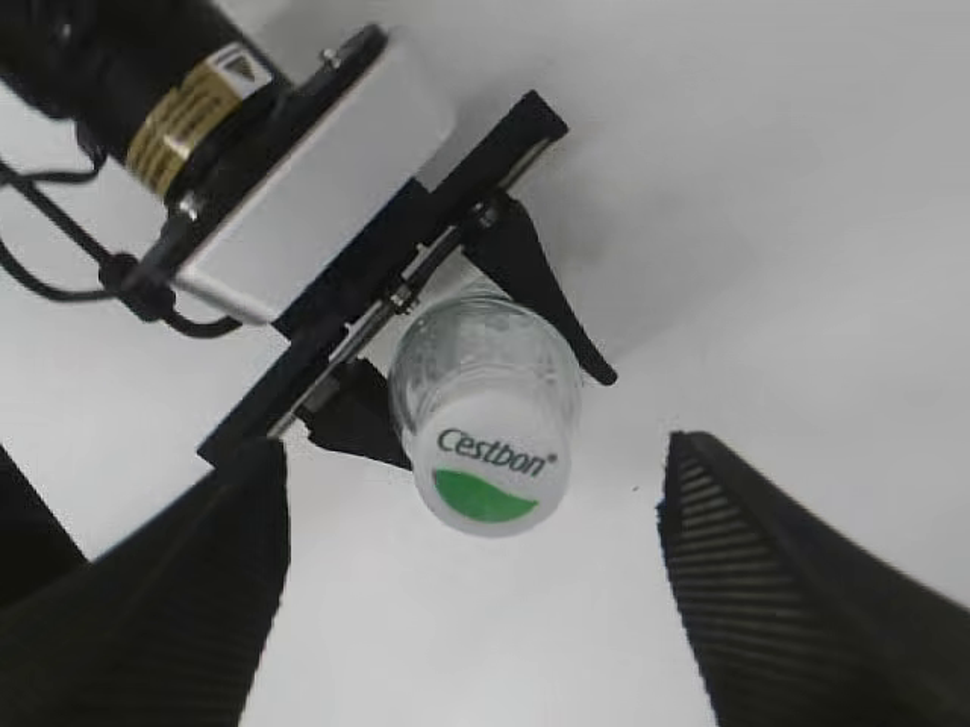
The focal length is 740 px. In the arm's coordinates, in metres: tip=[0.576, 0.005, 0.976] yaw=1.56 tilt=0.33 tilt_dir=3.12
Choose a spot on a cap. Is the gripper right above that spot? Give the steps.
Cap: at (496, 470)
Going straight down, the gripper lands at: (478, 456)
Error right in the picture ≈ 0.003 m
Error up in the picture ≈ -0.002 m
Picture right, in the arm's axes = (cos(yaw), sin(yaw)) = (cos(1.56), sin(1.56)) = (0.011, 1.000)
Picture up, in the arm's axes = (-sin(yaw), cos(yaw)) = (-1.000, 0.011)
Move = error right · picture right + error up · picture up = 0.003 · (0.011, 1.000) + (-0.002) · (-1.000, 0.011) = (0.002, 0.003) m
Goal = tip + move = (0.576, 0.005) + (0.002, 0.003) = (0.578, 0.008) m
Length of the move = √(0.002² + 0.003²) = 0.004 m
Lined up (within 0.02 m)? 0.004 < 0.02, so yes
